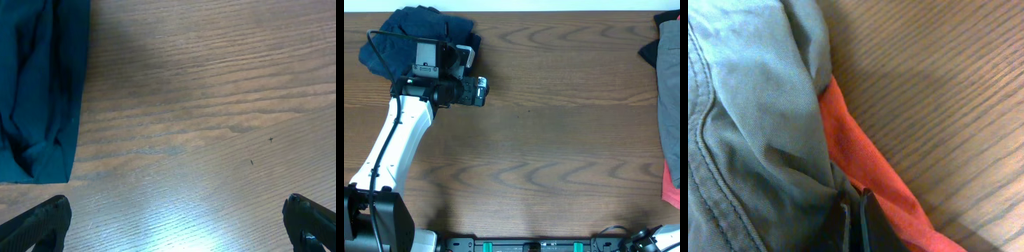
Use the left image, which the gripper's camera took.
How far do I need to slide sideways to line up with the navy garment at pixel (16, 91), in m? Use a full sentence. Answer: I need to move sideways to line up with the navy garment at pixel (16, 91), and the move is 0.123 m to the left.
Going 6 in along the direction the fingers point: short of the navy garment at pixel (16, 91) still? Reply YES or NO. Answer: NO
